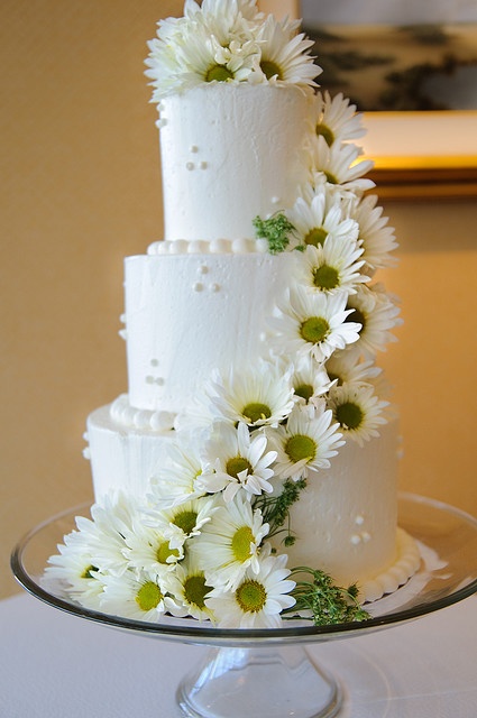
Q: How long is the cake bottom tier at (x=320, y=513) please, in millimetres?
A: It's 274 mm long.
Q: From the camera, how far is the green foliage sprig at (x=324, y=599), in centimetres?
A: Maybe 81.5 cm.
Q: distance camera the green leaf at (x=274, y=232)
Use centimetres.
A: The camera is 90.2 cm from the green leaf at (x=274, y=232).
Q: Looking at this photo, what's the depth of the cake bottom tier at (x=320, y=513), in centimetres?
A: It's about 88.4 cm away.
